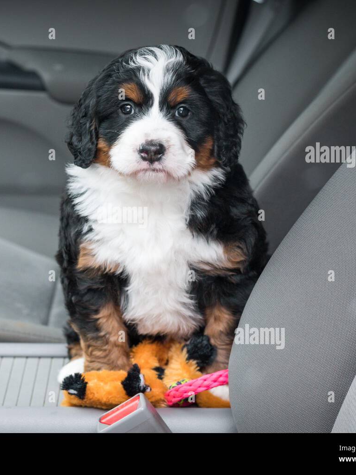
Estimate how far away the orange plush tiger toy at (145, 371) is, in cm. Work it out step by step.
Edges: (61, 389), (228, 386)
Real size ~ 15.3 cm
Size in the image = sqrt((228 - 61)**2 + (389 - 386)**2) = 167 px
Focal length ~ 910 px
Distance = focal length * real size / size in the image = 910 * 15.3 / 167 = 83.4 cm
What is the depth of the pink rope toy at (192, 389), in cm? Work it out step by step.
Edges: (165, 399), (228, 374)
Real size ~ 6.1 cm
Size in the image = sqrt((228 - 165)**2 + (399 - 374)**2) = 68 px
Distance = focal length * real size / size in the image = 910 * 6.1 / 68 = 81.6 cm
